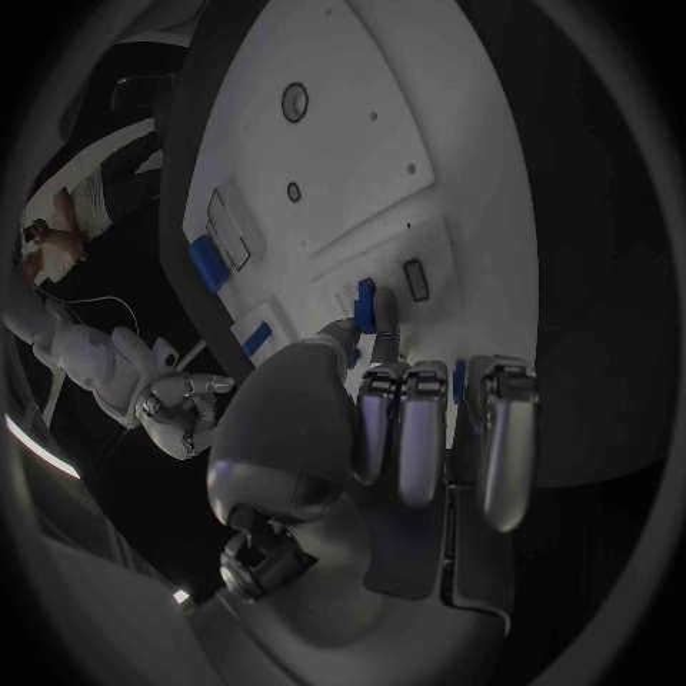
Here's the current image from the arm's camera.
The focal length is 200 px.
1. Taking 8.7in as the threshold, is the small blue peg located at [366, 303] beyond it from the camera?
No
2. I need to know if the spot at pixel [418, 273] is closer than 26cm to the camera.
Yes
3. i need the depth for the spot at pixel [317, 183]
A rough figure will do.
Estimated at 11cm.
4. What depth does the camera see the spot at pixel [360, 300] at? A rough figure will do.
13cm or so.
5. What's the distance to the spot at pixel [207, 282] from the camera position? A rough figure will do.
Somewhere near 21cm.
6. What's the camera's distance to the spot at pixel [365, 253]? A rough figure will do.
Somewhere near 12cm.
